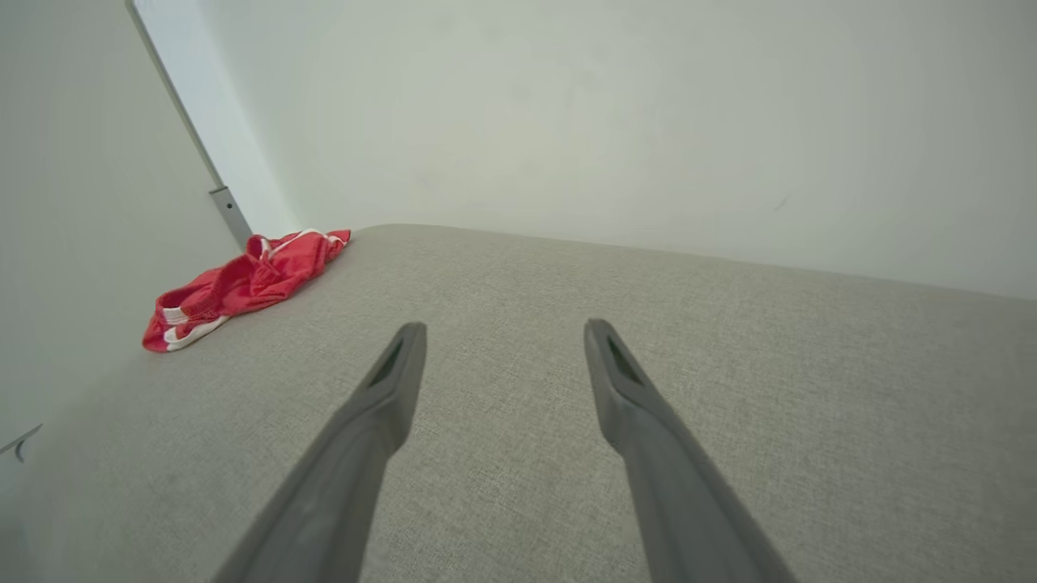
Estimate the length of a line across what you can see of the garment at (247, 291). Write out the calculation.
Actual size ≈ 6.5 cm
Opposite edges: (228, 261), (260, 310)
Apparent size = √((260 − 228)² + (310 − 261)²) = 59 px
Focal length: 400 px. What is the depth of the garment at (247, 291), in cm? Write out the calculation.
Depth = focal length × actual size ÷ apparent size = 400 × 6.5 ÷ 59 = 44.1 cm
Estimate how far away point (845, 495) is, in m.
0.167
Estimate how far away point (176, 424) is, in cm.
29.9
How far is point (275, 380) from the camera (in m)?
0.309
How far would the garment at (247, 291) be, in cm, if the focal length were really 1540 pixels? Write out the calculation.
Depth = focal length × actual size ÷ apparent size = 1540 × 6.5 ÷ 59 = 169.7 cm
